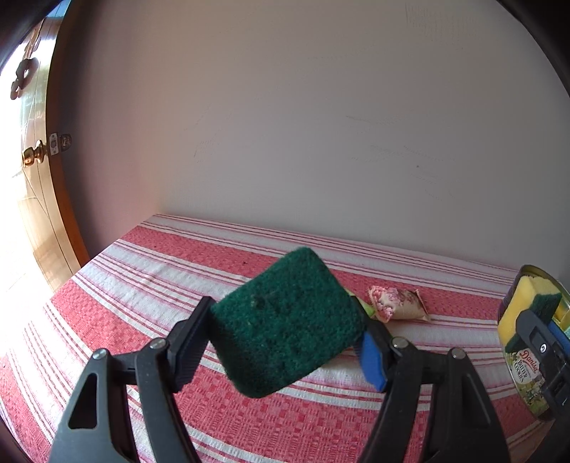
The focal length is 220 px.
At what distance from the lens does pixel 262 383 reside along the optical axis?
0.260 feet

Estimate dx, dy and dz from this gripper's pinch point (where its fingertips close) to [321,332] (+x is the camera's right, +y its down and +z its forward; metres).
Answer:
(0.018, 0.002, -0.046)

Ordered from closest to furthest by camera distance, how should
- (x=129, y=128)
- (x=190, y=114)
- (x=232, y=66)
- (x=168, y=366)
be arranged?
(x=168, y=366) < (x=232, y=66) < (x=190, y=114) < (x=129, y=128)

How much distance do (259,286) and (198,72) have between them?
37.4 centimetres

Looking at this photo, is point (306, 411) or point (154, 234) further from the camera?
point (154, 234)

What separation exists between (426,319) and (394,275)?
0.284 ft

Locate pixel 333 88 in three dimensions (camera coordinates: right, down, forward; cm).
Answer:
(7.7, -21.8, 24.4)

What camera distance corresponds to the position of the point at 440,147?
0.779 ft

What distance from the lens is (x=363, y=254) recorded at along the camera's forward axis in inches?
11.96

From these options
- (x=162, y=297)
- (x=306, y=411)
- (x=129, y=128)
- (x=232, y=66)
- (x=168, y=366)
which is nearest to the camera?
(x=168, y=366)

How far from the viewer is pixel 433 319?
0.193m

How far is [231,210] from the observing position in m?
0.378

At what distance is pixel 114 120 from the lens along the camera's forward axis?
337mm

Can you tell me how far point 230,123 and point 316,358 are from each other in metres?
0.340

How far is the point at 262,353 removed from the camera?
8.4 cm

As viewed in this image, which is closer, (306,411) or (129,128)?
(306,411)

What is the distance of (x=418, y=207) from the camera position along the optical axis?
0.960 ft

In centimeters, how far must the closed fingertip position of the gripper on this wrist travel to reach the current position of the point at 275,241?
20.1

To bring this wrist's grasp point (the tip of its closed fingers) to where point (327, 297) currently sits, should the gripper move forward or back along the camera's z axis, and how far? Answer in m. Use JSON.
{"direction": "back", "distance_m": 0.040}

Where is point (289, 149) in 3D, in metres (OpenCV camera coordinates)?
(0.015, -0.141, 0.305)

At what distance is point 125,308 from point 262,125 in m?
0.308

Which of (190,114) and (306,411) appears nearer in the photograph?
(306,411)

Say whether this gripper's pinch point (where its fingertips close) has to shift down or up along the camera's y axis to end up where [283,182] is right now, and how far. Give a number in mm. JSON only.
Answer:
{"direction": "up", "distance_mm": 130}

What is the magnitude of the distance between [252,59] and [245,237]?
286 mm

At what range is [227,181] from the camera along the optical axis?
0.353 meters

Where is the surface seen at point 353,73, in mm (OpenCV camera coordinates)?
(106, -238, 224)

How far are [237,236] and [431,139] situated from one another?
33.7 centimetres
